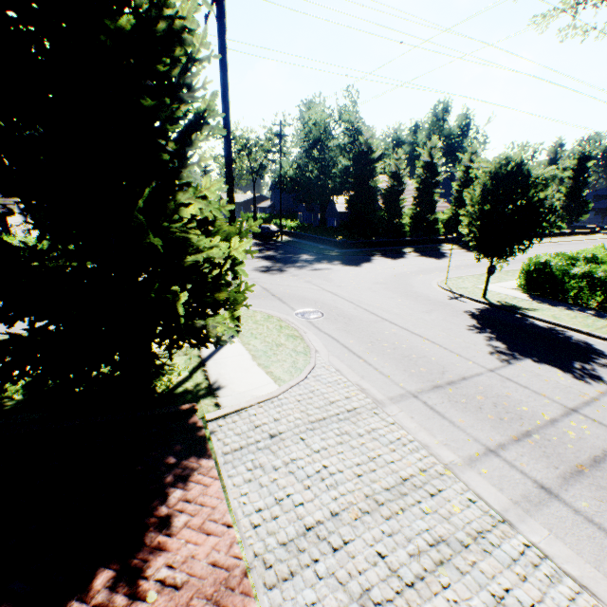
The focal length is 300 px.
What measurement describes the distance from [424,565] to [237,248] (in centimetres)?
509

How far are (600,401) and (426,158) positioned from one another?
106ft

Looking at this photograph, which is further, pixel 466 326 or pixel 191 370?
pixel 466 326

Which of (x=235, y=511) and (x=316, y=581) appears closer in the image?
(x=316, y=581)

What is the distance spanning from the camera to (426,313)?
1215 cm

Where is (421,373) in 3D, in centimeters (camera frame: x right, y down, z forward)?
(302, 178, 775)

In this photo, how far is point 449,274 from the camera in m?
19.3

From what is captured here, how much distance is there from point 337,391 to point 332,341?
2.67 metres

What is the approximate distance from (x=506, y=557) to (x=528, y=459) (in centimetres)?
204

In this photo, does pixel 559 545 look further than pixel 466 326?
No

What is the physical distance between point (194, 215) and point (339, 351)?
17.3ft

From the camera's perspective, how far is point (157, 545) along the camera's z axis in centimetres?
364

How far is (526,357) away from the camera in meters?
8.71

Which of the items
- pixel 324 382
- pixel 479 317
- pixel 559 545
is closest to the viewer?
pixel 559 545

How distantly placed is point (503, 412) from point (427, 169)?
32215 millimetres

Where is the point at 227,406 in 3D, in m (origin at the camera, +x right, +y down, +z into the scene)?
(-1.57, 2.12, 6.26)

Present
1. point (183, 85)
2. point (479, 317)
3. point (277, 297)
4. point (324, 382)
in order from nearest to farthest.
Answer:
point (183, 85), point (324, 382), point (479, 317), point (277, 297)

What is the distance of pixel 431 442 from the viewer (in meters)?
5.46

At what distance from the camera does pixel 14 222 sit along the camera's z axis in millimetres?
21297

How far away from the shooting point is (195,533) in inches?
152

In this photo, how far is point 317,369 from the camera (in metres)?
7.83

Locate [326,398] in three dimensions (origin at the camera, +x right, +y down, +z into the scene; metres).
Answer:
(0.51, 2.08, 6.61)

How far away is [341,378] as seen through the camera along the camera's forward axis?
742 centimetres
